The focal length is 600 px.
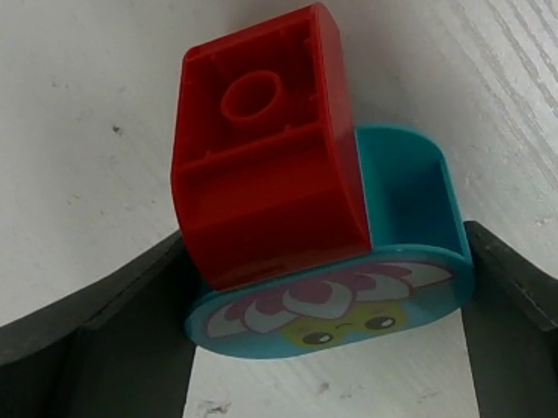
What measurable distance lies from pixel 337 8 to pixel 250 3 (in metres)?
0.022

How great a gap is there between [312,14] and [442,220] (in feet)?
0.163

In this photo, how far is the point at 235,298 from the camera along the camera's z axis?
4.45 inches

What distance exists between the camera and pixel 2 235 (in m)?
0.182

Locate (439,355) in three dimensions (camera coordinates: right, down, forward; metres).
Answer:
(0.045, 0.041, 0.165)

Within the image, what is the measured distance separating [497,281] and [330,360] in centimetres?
8.2

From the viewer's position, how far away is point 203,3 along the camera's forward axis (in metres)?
0.148

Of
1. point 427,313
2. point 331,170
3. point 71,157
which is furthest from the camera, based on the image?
point 71,157

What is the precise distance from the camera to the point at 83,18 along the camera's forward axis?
156 mm

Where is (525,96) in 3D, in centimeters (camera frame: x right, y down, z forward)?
(6.1, -2.7, 13.9)

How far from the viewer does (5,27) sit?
0.161m

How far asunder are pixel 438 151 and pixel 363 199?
3.4cm

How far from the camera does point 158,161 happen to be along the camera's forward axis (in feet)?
0.539

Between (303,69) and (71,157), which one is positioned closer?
(303,69)

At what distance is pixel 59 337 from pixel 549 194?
0.384 ft

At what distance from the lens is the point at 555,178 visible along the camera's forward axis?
143 mm

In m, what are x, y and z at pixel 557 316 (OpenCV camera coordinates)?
(0.040, 0.016, 0.083)

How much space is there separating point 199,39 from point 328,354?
9.3 centimetres

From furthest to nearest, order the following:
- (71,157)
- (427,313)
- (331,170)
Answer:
(71,157)
(427,313)
(331,170)

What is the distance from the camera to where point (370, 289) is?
4.52 inches

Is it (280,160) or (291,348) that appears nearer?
(280,160)

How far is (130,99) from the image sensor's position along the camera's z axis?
0.160m

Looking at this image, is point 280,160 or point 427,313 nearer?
point 280,160
